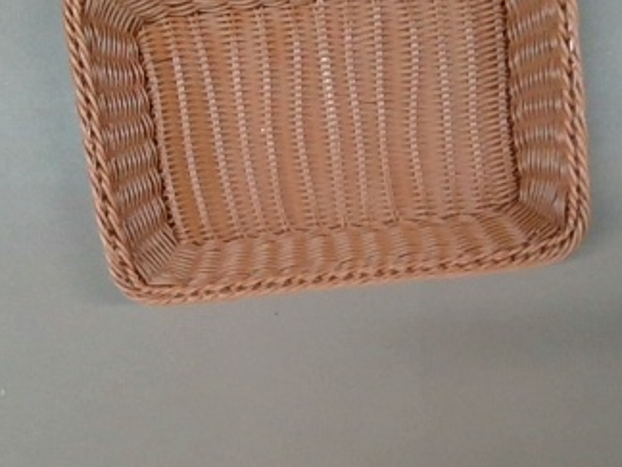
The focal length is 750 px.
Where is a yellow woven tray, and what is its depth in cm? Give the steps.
Pixel: (323, 104)
Opposite edges: (84, 135), (580, 75)
Span in pixels = √((580 − 84)² + (135 − 75)²) = 500 px
True span ≈ 34.4 cm
Depth = focal length × true span / span in pixels = 750 × 34.4 / 500 = 51.6 cm
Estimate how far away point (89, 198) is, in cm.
58.9
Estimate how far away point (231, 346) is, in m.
0.608
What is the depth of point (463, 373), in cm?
60.9
